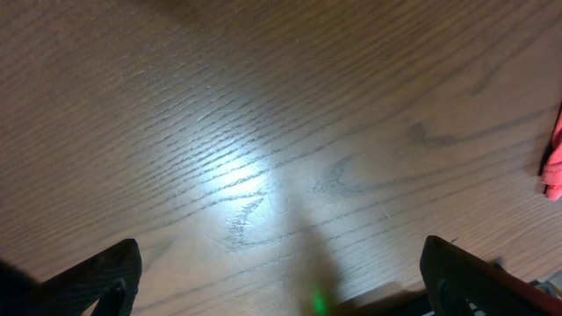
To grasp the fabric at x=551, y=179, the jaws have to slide right.
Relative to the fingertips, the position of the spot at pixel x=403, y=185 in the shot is higher.
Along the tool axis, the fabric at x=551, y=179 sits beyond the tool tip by 145 mm.
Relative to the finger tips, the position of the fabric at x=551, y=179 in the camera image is higher.
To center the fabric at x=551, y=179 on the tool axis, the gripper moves 236 mm to the right and 49 mm down.
